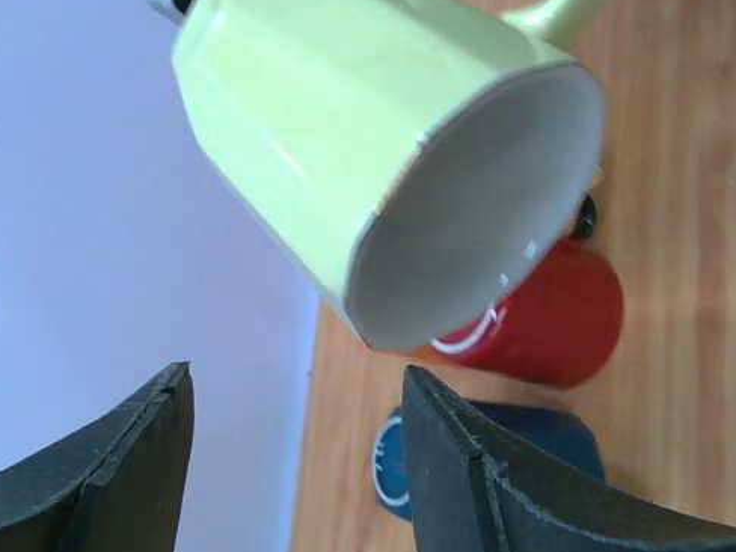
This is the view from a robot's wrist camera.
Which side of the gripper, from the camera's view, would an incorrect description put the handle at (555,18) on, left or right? left
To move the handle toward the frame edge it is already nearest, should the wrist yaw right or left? left
